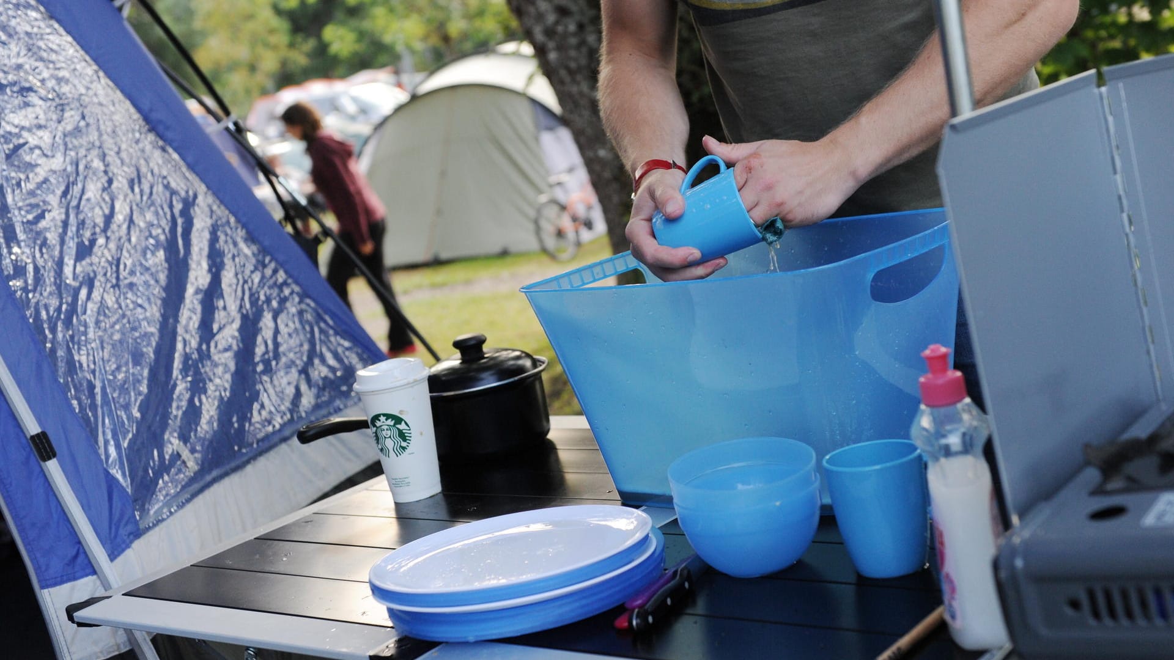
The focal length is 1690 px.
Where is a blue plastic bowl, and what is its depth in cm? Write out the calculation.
Position in the image: (754, 533)
Opposite edges: (690, 542), (819, 523)
Size in the image = √((819 − 690)² + (542 − 523)²) = 130 px
True size ≈ 10.5 cm
Distance from the camera = focal length × true size / size in the image = 1690 × 10.5 / 130 = 136.5 cm
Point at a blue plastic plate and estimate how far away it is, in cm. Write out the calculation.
Position in the image: (511, 557)
Opposite edges: (372, 585), (652, 526)
Size in the image = √((652 − 372)² + (585 − 526)²) = 286 px
True size ≈ 24.3 cm
Distance from the camera = focal length × true size / size in the image = 1690 × 24.3 / 286 = 143.6 cm
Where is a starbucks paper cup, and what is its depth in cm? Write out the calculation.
Position in the image: (402, 425)
Opposite edges: (387, 360), (418, 498)
Size in the image = √((418 − 387)² + (498 − 360)²) = 141 px
True size ≈ 15.0 cm
Distance from the camera = focal length × true size / size in the image = 1690 × 15.0 / 141 = 179.8 cm
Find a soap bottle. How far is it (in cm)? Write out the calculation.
Position in the image: (960, 504)
Opposite edges: (939, 344), (979, 649)
Size in the image = √((979 − 939)² + (649 − 344)²) = 308 px
True size ≈ 21.9 cm
Distance from the camera = focal length × true size / size in the image = 1690 × 21.9 / 308 = 120.2 cm
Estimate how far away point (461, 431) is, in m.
1.912
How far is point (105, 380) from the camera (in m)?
2.296
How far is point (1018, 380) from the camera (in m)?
1.152
